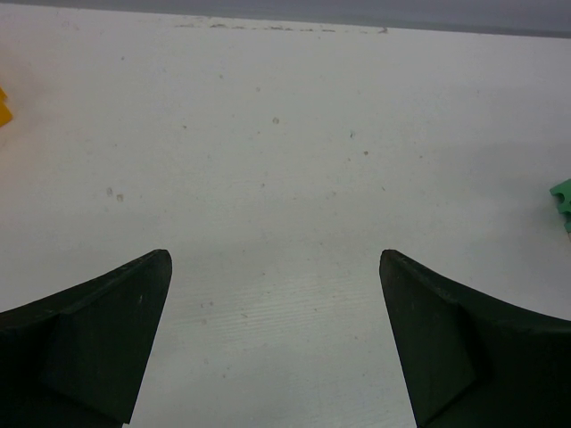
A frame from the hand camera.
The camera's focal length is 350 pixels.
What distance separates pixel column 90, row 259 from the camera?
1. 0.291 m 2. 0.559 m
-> 1.
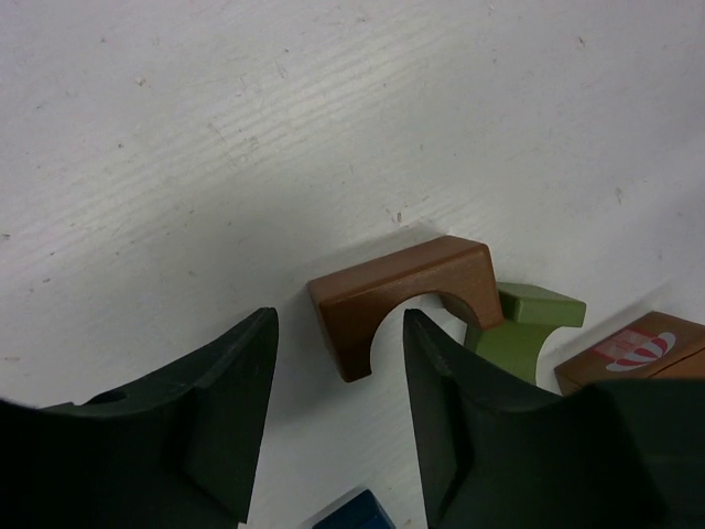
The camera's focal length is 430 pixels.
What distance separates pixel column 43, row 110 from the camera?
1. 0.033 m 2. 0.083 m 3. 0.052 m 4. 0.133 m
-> 4.
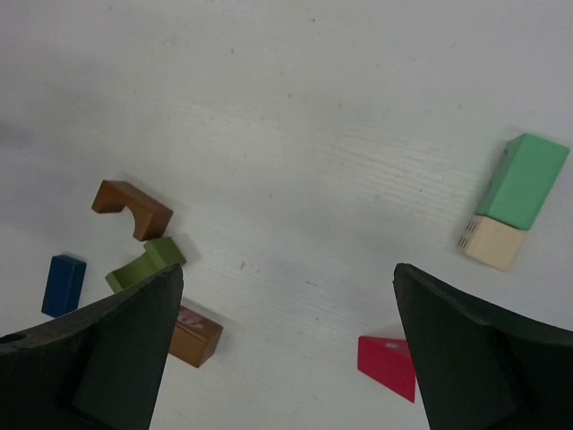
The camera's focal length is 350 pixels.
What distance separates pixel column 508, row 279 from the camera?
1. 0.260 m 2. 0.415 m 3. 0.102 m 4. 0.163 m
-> 1.
